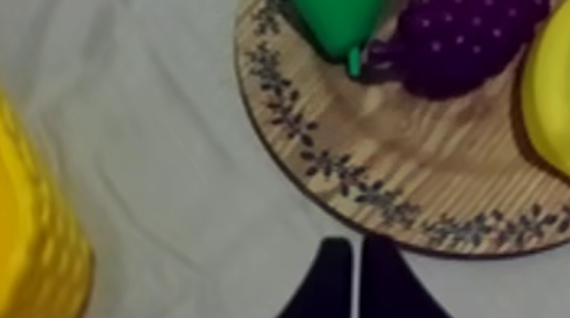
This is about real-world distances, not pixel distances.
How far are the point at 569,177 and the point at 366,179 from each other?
12.6 cm

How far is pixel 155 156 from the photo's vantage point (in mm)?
433

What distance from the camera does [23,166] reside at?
32.0 centimetres

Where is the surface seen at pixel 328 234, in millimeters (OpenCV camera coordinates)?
(27, 47, 387)

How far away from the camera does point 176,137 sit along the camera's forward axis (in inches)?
17.10

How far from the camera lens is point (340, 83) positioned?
1.359 ft

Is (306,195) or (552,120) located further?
(306,195)

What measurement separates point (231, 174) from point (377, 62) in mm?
121

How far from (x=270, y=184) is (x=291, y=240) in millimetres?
41

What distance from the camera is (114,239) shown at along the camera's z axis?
0.419 meters

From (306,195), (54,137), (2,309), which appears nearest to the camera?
(2,309)

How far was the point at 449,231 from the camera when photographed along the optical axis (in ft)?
1.193

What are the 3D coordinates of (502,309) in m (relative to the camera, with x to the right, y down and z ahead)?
(0.126, 0.090, 0.347)

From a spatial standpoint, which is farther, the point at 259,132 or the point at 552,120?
the point at 259,132

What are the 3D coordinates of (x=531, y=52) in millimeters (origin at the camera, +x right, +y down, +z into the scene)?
(151, -64, 360)

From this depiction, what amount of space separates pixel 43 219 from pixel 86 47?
0.202m

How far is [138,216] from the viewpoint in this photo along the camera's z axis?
1.377 feet

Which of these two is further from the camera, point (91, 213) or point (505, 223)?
point (91, 213)

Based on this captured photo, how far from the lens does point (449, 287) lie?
35.9 cm

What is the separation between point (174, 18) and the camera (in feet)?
1.536

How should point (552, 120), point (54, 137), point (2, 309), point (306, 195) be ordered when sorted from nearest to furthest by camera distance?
point (2, 309) → point (552, 120) → point (306, 195) → point (54, 137)

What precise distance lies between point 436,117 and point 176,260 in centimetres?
19.2

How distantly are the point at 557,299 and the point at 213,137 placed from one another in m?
0.247
